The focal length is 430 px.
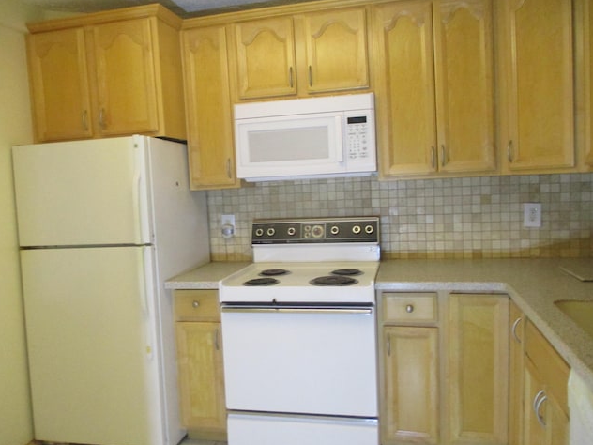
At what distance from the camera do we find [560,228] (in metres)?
2.31

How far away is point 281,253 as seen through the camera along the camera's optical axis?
256 centimetres

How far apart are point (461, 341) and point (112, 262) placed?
166 centimetres

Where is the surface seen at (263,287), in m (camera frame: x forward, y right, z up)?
(2.01, -0.15, -0.30)

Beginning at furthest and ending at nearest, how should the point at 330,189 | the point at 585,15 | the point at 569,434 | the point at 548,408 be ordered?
the point at 330,189 > the point at 585,15 > the point at 548,408 > the point at 569,434

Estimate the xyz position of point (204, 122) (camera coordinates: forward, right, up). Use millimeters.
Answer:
(2374, -507, 549)

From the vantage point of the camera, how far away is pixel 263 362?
6.71 feet

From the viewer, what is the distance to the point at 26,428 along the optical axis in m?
2.25

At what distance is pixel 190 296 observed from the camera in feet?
7.17

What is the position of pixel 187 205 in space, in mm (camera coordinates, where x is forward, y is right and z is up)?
(2443, -617, 98)

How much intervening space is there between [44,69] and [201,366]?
1781mm

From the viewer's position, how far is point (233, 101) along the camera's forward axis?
91.8 inches

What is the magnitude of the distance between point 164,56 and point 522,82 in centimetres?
176

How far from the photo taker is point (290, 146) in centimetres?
223

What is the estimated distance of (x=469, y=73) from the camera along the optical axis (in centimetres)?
208

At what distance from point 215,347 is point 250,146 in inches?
41.2

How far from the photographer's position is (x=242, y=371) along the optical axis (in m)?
2.07

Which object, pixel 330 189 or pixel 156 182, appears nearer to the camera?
pixel 156 182

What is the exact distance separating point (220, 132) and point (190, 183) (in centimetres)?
34

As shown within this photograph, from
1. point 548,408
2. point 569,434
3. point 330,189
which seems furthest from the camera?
point 330,189

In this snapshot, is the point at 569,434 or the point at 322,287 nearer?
the point at 569,434

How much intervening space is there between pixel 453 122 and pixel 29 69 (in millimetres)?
2235
